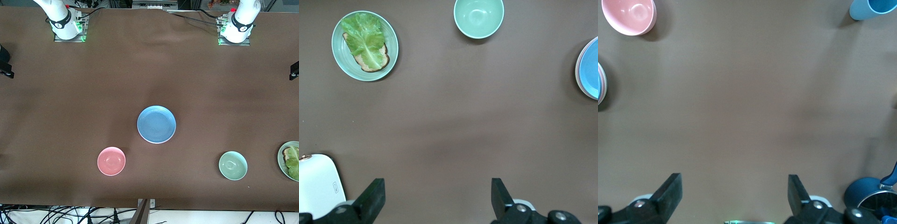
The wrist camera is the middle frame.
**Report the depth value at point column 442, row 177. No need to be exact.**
roughly 62 cm

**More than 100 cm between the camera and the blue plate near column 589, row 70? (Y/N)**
N

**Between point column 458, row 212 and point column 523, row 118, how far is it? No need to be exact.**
roughly 40 cm

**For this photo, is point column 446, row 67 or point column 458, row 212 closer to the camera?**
point column 446, row 67

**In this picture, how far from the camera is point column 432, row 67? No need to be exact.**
roughly 56 cm

